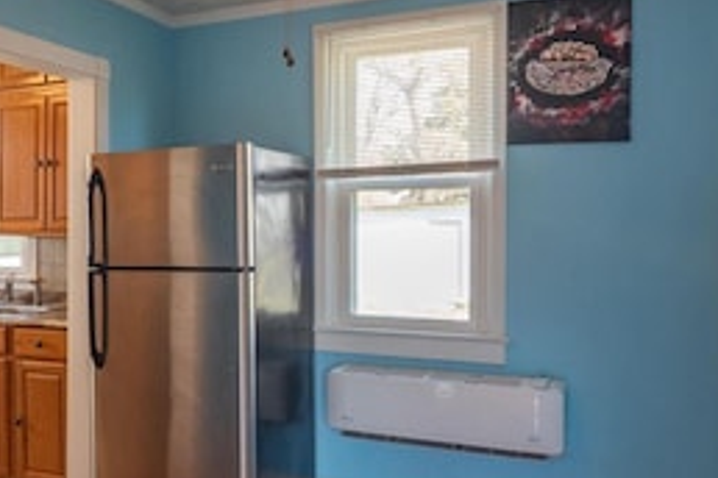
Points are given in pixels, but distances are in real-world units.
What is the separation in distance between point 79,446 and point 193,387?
69cm

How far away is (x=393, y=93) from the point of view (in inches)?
149

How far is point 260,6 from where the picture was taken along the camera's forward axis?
387 centimetres

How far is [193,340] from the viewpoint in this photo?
3166 millimetres

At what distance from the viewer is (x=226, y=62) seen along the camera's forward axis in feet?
13.0

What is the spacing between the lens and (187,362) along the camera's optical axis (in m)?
3.17

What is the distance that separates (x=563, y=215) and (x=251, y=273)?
132 cm

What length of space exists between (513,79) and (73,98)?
190cm

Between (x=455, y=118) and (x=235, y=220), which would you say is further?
(x=455, y=118)

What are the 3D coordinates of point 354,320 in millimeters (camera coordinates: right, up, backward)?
(-56, -381, -3809)

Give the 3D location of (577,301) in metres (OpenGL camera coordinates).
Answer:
(0.84, -0.25, -3.57)

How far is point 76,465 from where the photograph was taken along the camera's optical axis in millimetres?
3379

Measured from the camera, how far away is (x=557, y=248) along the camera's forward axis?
3.58 metres

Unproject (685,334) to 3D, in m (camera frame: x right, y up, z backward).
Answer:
(1.20, -0.37, -3.46)

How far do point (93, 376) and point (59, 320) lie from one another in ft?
1.50

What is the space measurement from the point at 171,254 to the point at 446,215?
1263 millimetres

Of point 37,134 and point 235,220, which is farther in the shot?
point 37,134

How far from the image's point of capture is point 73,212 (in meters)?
3.38

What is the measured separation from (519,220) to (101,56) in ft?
6.42

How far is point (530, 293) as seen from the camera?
11.9ft
